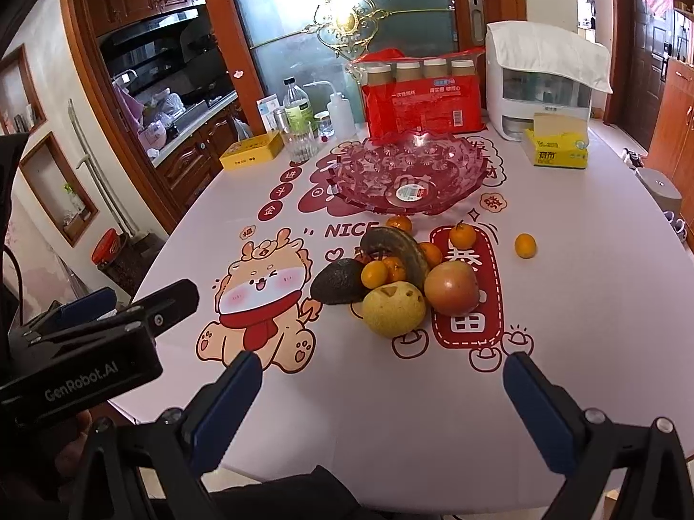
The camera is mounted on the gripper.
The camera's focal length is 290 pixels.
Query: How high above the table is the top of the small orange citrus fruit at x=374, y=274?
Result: 2.1 in
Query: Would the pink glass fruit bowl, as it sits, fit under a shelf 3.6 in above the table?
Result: yes
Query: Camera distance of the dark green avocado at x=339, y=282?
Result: 14.5 in
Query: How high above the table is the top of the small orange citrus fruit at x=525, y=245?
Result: 1.1 in
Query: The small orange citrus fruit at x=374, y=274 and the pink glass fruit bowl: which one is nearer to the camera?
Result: the small orange citrus fruit
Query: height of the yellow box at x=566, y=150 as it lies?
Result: 2.6 in
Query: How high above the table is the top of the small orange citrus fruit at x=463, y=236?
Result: 1.3 in
